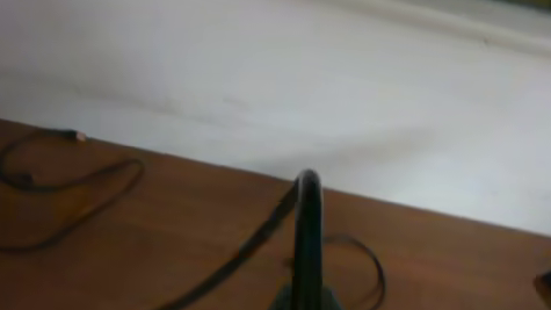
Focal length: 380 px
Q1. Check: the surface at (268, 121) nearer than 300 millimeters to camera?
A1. No

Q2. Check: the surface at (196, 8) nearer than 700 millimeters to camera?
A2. Yes

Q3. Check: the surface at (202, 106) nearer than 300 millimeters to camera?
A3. No

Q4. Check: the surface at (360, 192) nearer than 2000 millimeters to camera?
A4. Yes

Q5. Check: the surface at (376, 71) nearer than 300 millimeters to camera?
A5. No

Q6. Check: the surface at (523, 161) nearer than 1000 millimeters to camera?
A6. Yes

